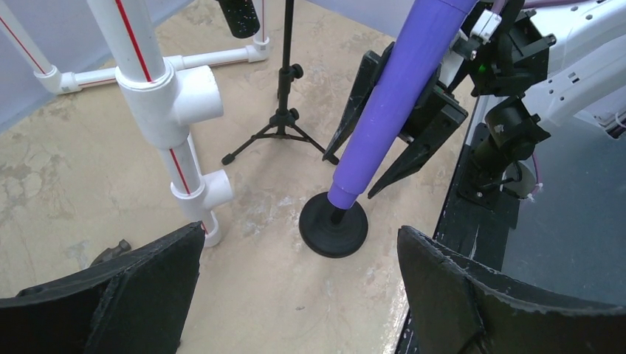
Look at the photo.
Question: After the wrist spins the camera 180 degrees about its viewing axis, where does the glossy purple shaft appear, left or right?
Answer: left

Question: Sweeping left in the camera image, does the gripper travel away from or toward the glossy purple shaft?
Answer: away from

